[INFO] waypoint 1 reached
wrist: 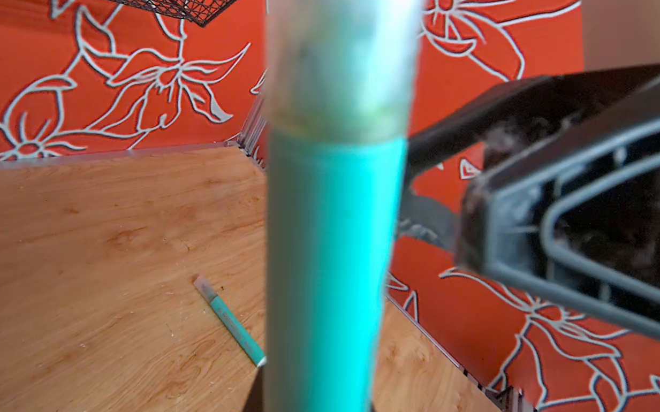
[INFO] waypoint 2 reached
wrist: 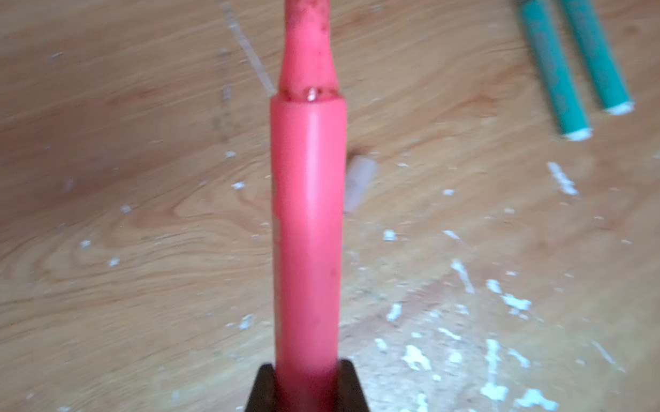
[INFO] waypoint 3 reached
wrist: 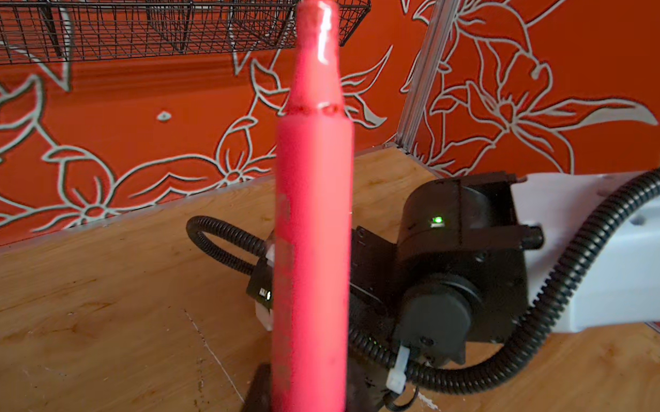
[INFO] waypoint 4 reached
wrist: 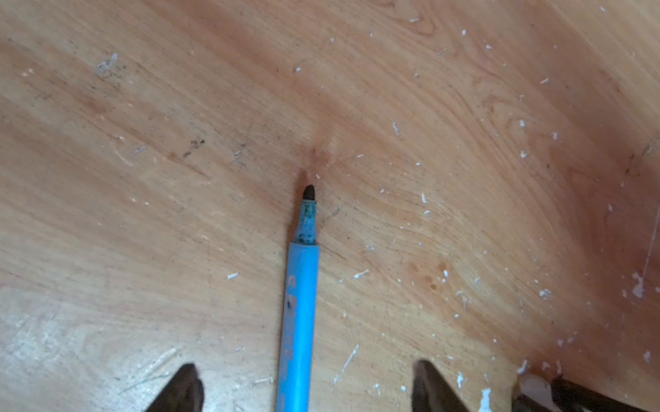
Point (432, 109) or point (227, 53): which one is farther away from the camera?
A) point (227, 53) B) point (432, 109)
B) point (432, 109)
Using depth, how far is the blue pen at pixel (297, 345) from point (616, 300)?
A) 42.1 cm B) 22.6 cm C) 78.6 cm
B) 22.6 cm
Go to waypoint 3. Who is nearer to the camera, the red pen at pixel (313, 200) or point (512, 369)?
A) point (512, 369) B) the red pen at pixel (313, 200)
B) the red pen at pixel (313, 200)
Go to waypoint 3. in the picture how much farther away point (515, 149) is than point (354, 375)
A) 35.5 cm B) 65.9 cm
B) 65.9 cm
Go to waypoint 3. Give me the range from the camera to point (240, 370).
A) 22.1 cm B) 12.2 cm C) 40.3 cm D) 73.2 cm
C) 40.3 cm
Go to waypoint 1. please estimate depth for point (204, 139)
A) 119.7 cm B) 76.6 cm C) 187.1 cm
B) 76.6 cm
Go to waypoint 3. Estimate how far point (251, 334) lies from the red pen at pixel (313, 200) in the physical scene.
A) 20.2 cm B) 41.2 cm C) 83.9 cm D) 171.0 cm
B) 41.2 cm
